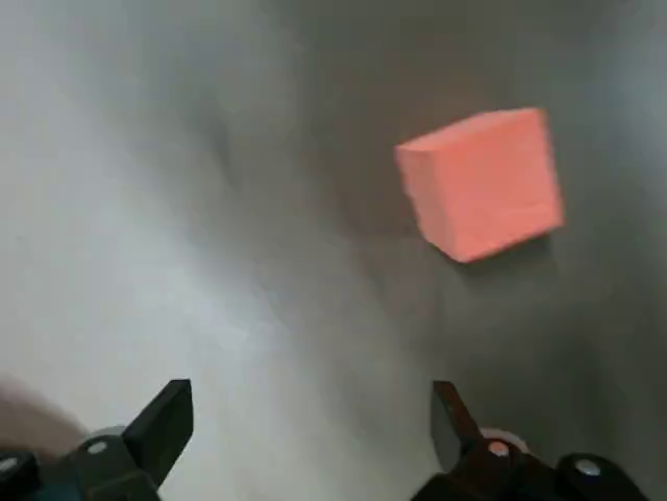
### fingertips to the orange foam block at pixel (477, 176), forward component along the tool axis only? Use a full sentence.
To be level with the orange foam block at pixel (477, 176), the gripper must still advance 6.1 centimetres.

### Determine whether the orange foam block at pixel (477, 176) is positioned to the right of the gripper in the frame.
yes

